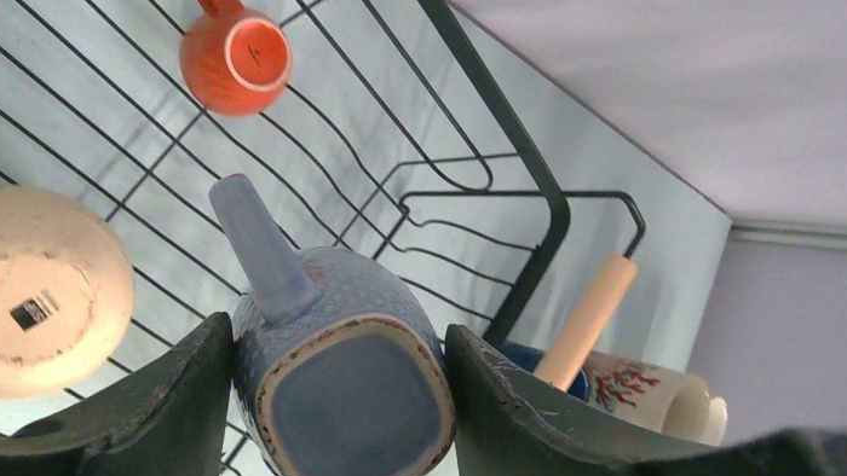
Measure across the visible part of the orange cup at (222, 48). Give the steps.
Physical size ≈ 6.4 cm
Edge pixels: (180, 48), (289, 48)
Size in pixels = 289 - 180 = 109 px
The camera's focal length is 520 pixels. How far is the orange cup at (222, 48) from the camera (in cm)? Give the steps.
Depth = focal length · physical size / size in pixels = 520 · 6.4 / 109 = 30.5 cm
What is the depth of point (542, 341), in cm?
58.6
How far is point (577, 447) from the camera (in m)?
0.063
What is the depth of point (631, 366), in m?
0.536
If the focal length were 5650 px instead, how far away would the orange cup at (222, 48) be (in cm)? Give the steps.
Depth = focal length · physical size / size in pixels = 5650 · 6.4 / 109 = 331.7 cm
